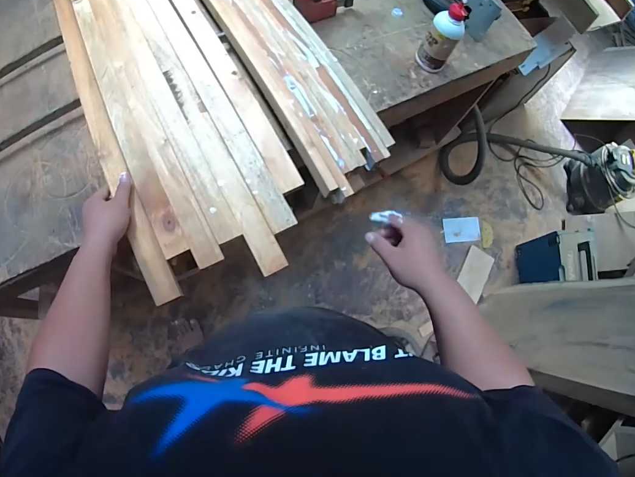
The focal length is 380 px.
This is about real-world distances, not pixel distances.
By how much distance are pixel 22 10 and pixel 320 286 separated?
1.45 metres

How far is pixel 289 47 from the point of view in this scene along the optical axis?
64.3cm

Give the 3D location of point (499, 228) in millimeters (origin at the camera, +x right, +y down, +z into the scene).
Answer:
(933, -30, 1758)

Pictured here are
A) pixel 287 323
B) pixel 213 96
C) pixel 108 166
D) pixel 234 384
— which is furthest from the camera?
pixel 213 96

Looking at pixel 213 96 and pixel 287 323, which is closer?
pixel 287 323

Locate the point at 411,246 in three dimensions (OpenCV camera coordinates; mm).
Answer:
(140, 14, 545)

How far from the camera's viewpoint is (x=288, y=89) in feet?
2.05

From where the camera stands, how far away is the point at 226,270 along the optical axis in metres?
1.43

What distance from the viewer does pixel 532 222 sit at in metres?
1.82

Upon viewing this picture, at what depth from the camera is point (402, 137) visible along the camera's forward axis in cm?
144.2

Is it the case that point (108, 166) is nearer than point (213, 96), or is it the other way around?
point (108, 166)

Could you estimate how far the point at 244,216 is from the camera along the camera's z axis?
23.06 inches

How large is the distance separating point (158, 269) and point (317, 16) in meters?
0.63

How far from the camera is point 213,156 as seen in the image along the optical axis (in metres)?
0.60

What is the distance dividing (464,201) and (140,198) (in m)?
1.50

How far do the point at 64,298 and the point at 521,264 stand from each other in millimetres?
1917

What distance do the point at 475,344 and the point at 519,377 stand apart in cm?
8.2

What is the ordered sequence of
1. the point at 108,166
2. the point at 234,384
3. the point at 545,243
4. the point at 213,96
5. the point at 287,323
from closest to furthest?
the point at 234,384 < the point at 287,323 < the point at 108,166 < the point at 213,96 < the point at 545,243

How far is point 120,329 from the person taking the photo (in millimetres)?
1375

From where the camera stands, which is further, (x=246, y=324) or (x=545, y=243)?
(x=545, y=243)

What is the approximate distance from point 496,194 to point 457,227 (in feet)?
1.20

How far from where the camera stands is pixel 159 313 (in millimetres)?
1358

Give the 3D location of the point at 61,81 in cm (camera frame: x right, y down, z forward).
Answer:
(-55.7, -34.8, 64.3)
